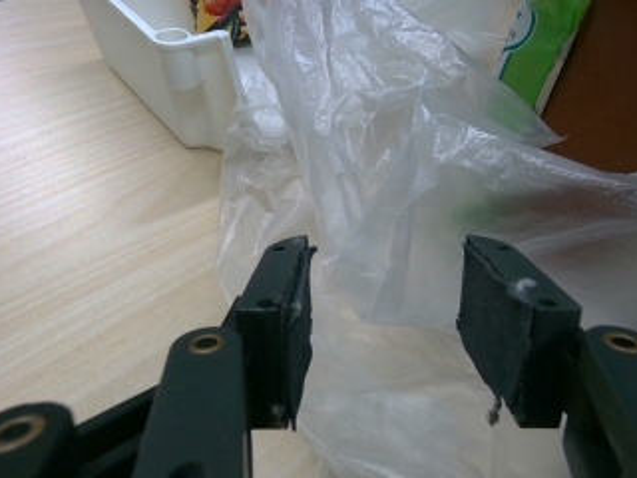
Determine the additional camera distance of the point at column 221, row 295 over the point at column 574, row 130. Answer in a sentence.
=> My estimate is 6.3cm.
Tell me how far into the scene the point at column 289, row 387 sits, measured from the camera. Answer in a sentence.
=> It's roughly 7.6cm from the lens.
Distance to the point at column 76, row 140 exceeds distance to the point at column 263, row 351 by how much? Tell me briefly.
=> Roughly 21.6cm farther from the camera.
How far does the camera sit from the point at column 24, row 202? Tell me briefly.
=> About 25.1cm.
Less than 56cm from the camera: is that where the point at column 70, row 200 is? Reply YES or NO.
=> YES
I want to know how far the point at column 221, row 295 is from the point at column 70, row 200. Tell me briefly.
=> About 11.4cm apart.
